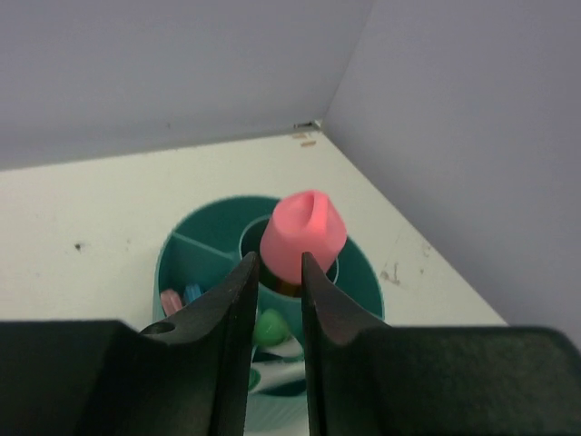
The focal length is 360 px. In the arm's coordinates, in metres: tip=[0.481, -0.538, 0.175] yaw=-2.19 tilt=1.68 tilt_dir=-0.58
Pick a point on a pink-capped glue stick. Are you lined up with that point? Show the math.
Pink-capped glue stick: at (304, 232)
Where the gripper would land if lowered straight down: (217, 414)
Gap right in the image ≈ 0.013 m
Gap up in the image ≈ 0.032 m
Image right, in the arm's axes = (cos(yaw), sin(yaw)) = (cos(-2.19), sin(-2.19)) = (-0.580, -0.814)
Image up, in the arm's axes = (-sin(yaw), cos(yaw)) = (0.814, -0.580)
Move = gap right * image right + gap up * image up = 0.013 * (-0.580, -0.814) + 0.032 * (0.814, -0.580) = (0.019, -0.029) m
New position = tip + move = (0.481, -0.538) + (0.019, -0.029) = (0.500, -0.567) m
Distance to move = sqrt(0.019^2 + (-0.029)^2) = 0.035 m
Lined up (within 0.02 m)? 0.035 >= 0.02, so no
